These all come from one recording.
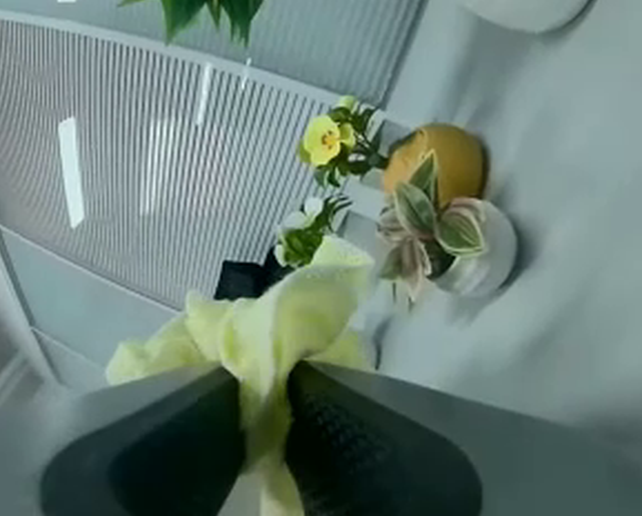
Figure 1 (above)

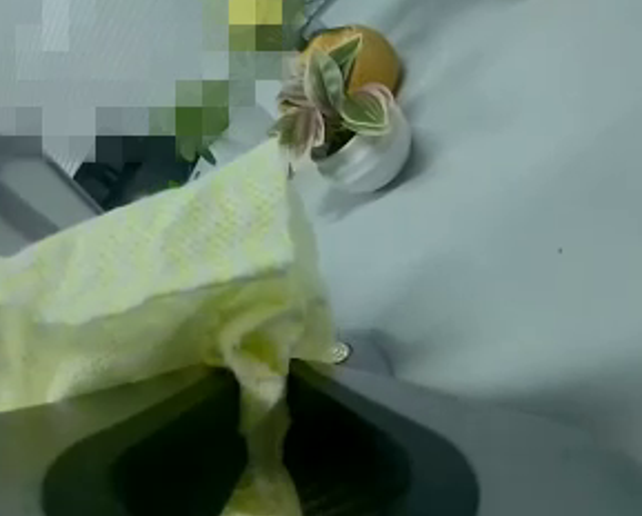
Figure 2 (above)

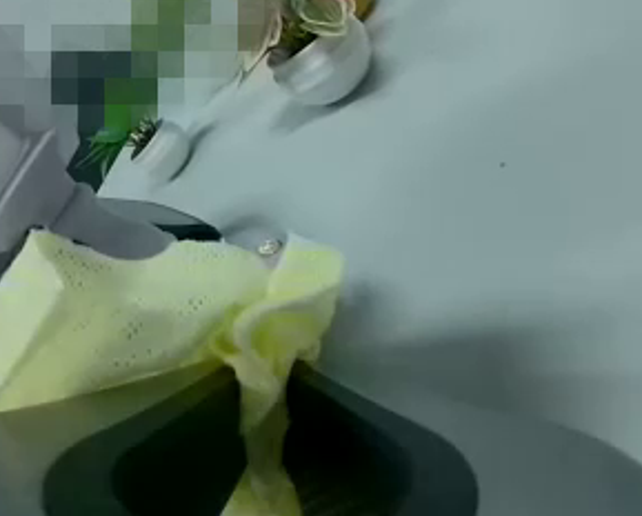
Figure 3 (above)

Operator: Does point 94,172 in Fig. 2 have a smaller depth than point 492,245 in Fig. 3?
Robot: No
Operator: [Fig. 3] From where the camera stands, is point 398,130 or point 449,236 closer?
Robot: Point 449,236
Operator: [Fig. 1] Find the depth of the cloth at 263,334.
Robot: 106 millimeters
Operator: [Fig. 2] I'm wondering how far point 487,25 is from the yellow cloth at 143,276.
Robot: 264 millimeters
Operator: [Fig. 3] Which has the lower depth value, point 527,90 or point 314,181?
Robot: Point 527,90
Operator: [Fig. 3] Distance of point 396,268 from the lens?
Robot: 125 millimeters
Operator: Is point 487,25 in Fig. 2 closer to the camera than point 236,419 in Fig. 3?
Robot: No
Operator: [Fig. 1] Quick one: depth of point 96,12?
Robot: 658 millimeters
